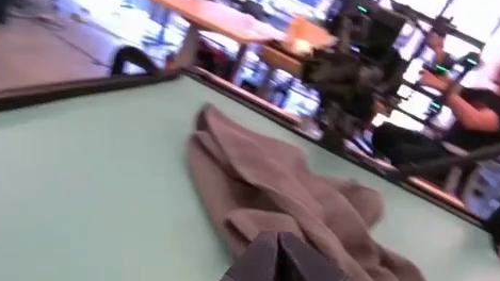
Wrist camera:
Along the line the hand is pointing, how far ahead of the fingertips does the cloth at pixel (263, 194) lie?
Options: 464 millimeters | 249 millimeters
249 millimeters

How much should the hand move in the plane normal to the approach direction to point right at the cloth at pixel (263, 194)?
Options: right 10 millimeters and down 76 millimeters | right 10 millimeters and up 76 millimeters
right 10 millimeters and down 76 millimeters

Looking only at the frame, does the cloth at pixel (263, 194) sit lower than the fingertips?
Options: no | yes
no

